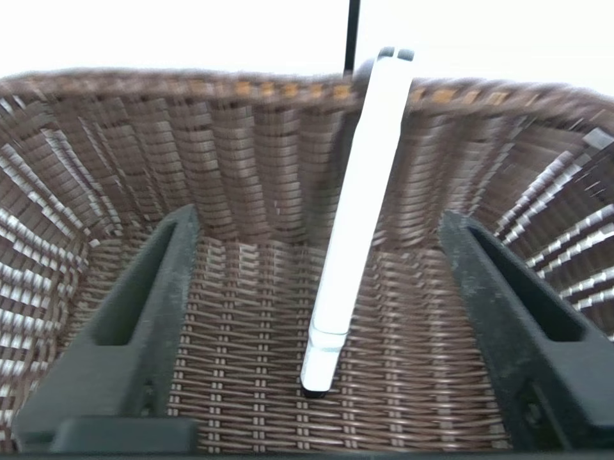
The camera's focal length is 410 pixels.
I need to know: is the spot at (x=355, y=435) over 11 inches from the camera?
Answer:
No.
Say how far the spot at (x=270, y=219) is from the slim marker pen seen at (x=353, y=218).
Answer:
About 3.1 inches.
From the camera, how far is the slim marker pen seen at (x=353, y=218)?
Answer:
About 6.5 inches.
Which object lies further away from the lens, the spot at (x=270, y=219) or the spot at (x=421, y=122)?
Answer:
The spot at (x=270, y=219).
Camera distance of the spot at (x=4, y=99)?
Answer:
About 7.0 inches.
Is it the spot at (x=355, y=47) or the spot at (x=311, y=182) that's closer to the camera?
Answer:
The spot at (x=355, y=47).
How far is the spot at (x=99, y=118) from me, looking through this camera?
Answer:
About 7.4 inches.
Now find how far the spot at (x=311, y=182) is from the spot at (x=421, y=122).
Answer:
About 2.4 inches.
